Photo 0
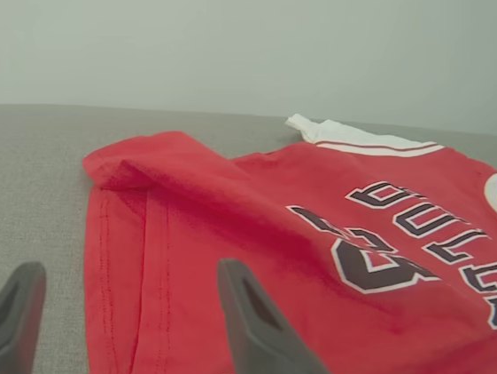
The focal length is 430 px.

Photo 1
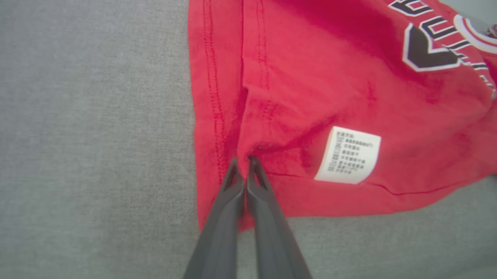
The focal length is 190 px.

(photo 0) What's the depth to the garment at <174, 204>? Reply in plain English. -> Roughly 33.6 cm from the viewpoint.
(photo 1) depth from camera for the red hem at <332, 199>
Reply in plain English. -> Looks like 11.8 cm.
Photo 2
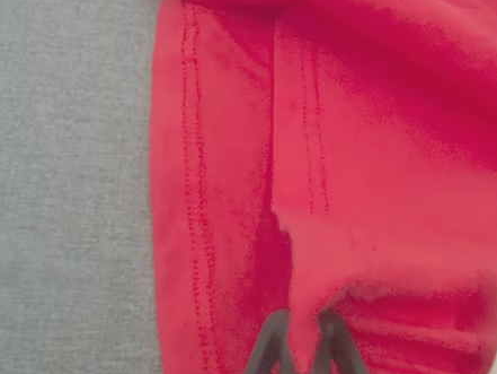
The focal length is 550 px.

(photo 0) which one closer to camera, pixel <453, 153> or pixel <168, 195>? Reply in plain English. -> pixel <168, 195>
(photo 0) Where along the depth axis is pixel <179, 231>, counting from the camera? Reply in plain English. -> The depth is 32.5 cm.
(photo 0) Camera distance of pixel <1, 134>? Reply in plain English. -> Roughly 43.1 cm.
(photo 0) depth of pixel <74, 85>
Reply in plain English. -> Its depth is about 71.4 cm.
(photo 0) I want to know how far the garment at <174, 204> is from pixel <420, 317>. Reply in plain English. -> Around 17.8 cm.
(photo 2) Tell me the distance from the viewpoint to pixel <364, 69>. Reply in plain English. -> It's about 22.9 cm away.
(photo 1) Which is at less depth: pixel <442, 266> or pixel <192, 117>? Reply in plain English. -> That's pixel <192, 117>.
